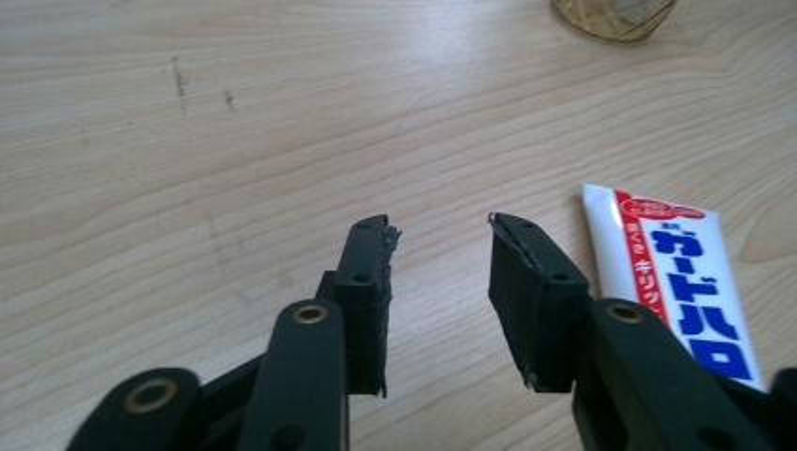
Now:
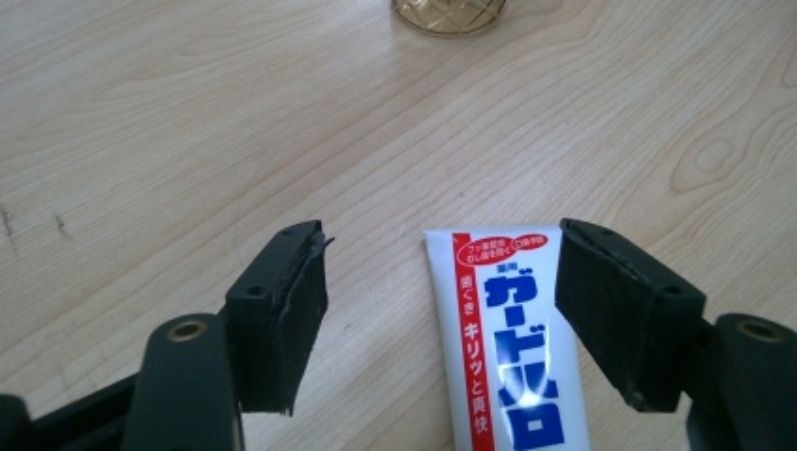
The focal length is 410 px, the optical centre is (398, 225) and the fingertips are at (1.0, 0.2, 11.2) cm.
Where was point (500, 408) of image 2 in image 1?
[681, 335]
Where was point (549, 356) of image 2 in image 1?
[725, 304]
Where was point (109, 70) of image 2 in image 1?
out of view
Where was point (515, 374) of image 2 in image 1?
[692, 312]
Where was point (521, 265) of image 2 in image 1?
[684, 228]
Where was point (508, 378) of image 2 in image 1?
[685, 313]
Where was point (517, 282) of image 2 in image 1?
[682, 240]
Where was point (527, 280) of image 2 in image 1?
[691, 241]
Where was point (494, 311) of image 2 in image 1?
[664, 256]
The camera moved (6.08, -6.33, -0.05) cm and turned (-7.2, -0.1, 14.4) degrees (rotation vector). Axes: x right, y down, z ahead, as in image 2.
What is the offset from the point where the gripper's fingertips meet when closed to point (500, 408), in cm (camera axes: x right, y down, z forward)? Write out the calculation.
Same point in image 1: (681, 335)
Lens distortion: small
Without the rotation = (681, 335) rotated by (7.2, 0.1, -14.4) degrees = (690, 210)
Parallax in y = 210 - 408 = -198 px
Pixels from centre = 210 - 225 = -15 px
Depth = (focal length * move down - pixels from centre * move ahead) / parallax = (410 * (-6.33) - (-15) * (-0.05)) / (-198) = (-2595.3 - 0.75) / (-198) = -2596.05 / (-198) = 13.1 cm
Right of the camera = (x - centre x) * depth / focal length = (500 - 398) * 13.1 / 410 = 3.3 cm
Down from the camera = (y - centre y) * depth / focal length = (408 - 225) * 13.1 / 410 = 5.8 cm
Offset = (right, down, depth) - fingertips = (3.3, 5.8, 13.1) - (1.0, 0.2, 11.2) = (2.3, 5.6, 1.9) cm
Between the fingers? no
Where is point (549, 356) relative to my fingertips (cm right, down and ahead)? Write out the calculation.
Same point in image 1: (725, 304)
Lens distortion: small
Without the rotation = (725, 304) rotated by (7.2, 0.1, -14.4) degrees = (728, 169)
Parallax in y = 169 - 356 = -187 px
Pixels from centre = 169 - 225 = -56 px
Depth = (focal length * move down - pixels from centre * move ahead) / parallax = (410 * (-6.33) - (-56) * (-0.05)) / (-187) = (-2595.3 - 2.8) / (-187) = -2598.1 / (-187) = 13.9 cm
Right of the camera = (x - centre x) * depth / focal length = (549 - 398) * 13.9 / 410 = 5.1 cm
Down from the camera = (y - centre y) * depth / focal length = (356 - 225) * 13.9 / 410 = 4.4 cm
Offset = (right, down, depth) - fingertips = (5.1, 4.4, 13.9) - (1.0, 0.2, 11.2) = (4.1, 4.2, 2.7) cm
Between the fingers? no
